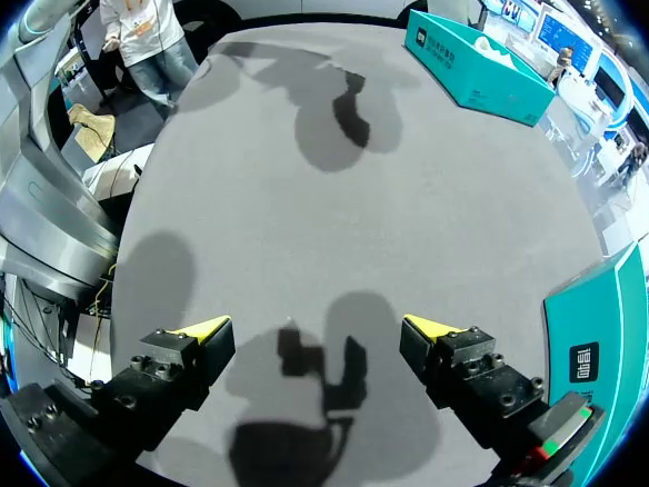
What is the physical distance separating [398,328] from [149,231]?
1.101 ft

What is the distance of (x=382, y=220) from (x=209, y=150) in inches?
10.89

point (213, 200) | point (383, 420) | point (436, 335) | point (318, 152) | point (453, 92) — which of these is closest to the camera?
point (436, 335)

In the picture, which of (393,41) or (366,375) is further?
(393,41)

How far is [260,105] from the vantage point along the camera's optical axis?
1.177 ft

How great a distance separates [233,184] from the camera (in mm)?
289

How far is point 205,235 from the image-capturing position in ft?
0.853

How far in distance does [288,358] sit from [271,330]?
33mm

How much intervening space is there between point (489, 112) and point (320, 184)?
0.458 metres

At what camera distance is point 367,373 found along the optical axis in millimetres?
206

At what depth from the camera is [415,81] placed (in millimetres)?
411

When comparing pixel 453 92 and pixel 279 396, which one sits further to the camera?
pixel 453 92

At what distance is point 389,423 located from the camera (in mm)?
183

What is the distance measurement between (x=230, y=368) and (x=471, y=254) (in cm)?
30.7

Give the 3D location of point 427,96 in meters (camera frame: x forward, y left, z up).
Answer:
(0.387, -0.218, 0.304)

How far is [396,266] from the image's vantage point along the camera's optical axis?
249 millimetres

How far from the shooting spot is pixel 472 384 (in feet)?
0.167

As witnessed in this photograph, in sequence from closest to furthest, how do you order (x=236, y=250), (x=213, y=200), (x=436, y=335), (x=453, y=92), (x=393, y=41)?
(x=436, y=335), (x=236, y=250), (x=213, y=200), (x=453, y=92), (x=393, y=41)

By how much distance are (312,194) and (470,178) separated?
0.243 m

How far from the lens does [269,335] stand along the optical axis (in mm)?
219

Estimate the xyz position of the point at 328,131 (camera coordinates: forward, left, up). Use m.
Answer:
(0.328, -0.007, 0.168)

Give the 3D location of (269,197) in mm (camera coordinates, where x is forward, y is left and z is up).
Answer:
(281, 68, 57)

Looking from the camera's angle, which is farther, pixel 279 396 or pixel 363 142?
pixel 363 142
